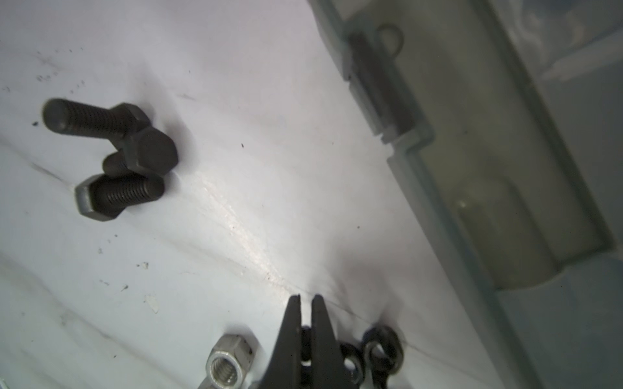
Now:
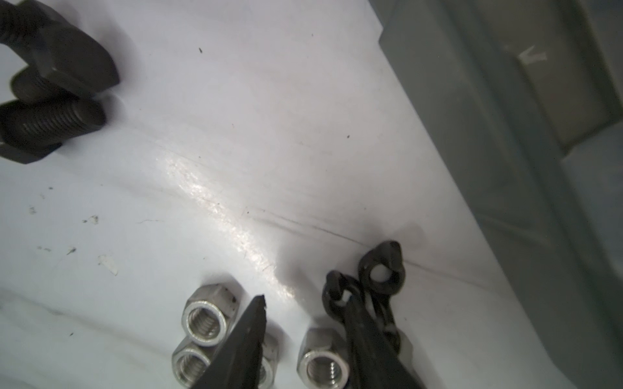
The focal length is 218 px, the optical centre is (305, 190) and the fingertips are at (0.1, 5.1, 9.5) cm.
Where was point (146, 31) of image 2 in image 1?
[203, 128]
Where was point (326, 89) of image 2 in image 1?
[341, 187]
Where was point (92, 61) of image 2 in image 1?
[163, 153]
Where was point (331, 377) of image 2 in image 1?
out of view
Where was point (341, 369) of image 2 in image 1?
out of view
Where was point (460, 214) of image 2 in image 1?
[455, 310]
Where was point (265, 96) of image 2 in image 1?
[291, 186]
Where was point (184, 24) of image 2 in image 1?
[232, 124]
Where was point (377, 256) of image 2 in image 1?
[377, 337]
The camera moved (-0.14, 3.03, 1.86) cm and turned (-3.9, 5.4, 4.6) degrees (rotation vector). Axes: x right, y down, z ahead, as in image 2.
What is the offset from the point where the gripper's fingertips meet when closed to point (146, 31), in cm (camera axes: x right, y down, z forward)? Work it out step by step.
Same point in image 1: (203, 128)
Lens distortion: small
With the camera's turn undone = (203, 128) rotated by (3.9, -5.4, -4.6) degrees = (168, 118)
Shift in y = 118 − 31 = 87 px
Pixels from centre = 118 − 190 = -72 px
Depth = (focal length × move down − pixels from centre × move ahead) / shift = (218 × 3.03 − (-72) × 1.86) / 87 = (660.54 − (-133.92)) / 87 = 794.46 / 87 = 9.1 cm
Right of the camera ≈ -6.7 cm
Down from the camera ≈ -6.2 cm
From the fingertips = (right, down, depth) − fingertips = (-6.7, -6.2, 9.1) − (0.1, 5.1, 9.5) = (-6.8, -11.3, -0.4) cm
Between the fingers? no
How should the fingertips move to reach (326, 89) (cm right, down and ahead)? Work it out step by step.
Same point in image 1: (341, 187)
Lens distortion: small
With the camera's turn undone = (341, 187) rotated by (3.9, -5.4, -4.6) degrees = (319, 170)
Shift in y = 170 − 89 = 81 px
Pixels from centre = 170 − 190 = -20 px
Depth = (focal length × move down − pixels from centre × move ahead) / shift = (218 × 3.03 − (-20) × 1.86) / 81 = (660.54 − (-37.2)) / 81 = 697.74 / 81 = 8.6 cm
Right of the camera ≈ 0.8 cm
Down from the camera ≈ -3.7 cm
From the fingertips = (right, down, depth) − fingertips = (0.8, -3.7, 8.6) − (0.1, 5.1, 9.5) = (0.7, -8.8, -0.9) cm
Between the fingers? no
